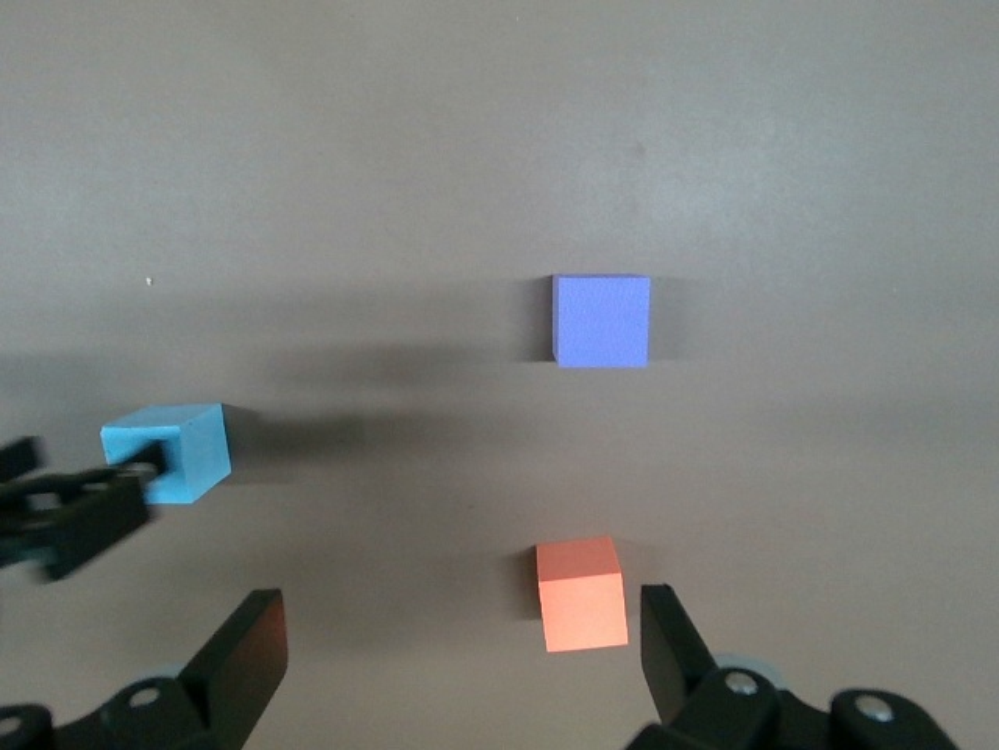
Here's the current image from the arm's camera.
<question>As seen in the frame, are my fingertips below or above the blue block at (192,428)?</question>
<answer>below</answer>
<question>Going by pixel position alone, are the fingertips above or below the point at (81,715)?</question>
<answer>above</answer>
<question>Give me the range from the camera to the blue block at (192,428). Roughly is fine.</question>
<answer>~43 cm</answer>
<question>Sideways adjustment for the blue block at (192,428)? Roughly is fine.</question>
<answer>left 21 cm</answer>
